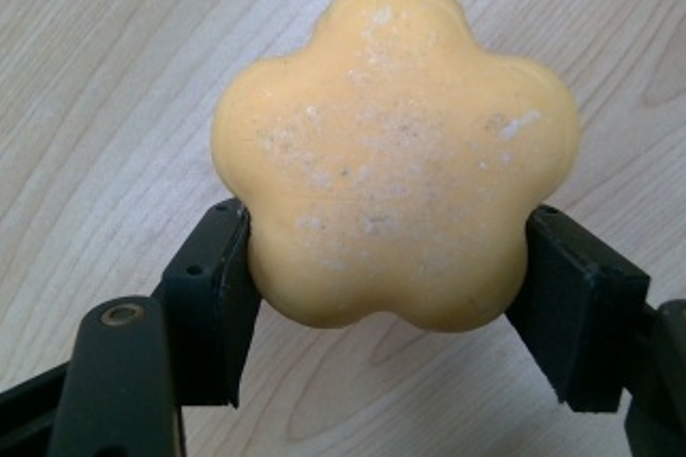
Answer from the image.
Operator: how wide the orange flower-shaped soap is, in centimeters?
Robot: It's about 5.3 cm across.
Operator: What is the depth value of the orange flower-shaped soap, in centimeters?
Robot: That's 6.5 cm.
